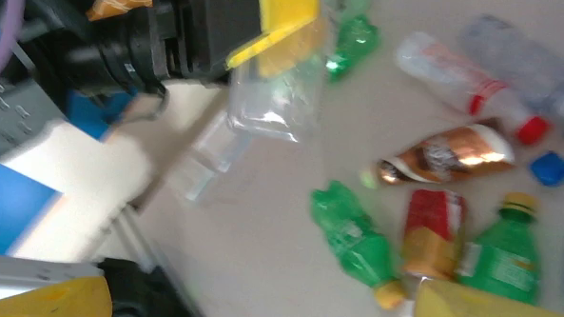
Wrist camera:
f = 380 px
(1) As the camera sees it, on which side, left or right, is the red cap at (532, 130) free to be touched without a sideways swipe also catching the crumpled green bottle at (356, 242)?
Solution: right
(2) Suppose the crumpled green bottle at (356, 242) leans over sideways onto the yellow cap at (519, 203). Which side of the crumpled green bottle at (356, 242) should be propped, right or left, camera's view?
Solution: right
(3) Measuring the red cap at (532, 130)'s sideways offset from the gripper along the camera's left-to-right axis, is it negative or positive?
Solution: positive
(4) If the items were numbered upward starting from the bottom of the picture, which of the red-labelled bottle at (457, 78) or the yellow cap at (519, 203) gets the larger number?
Solution: the red-labelled bottle
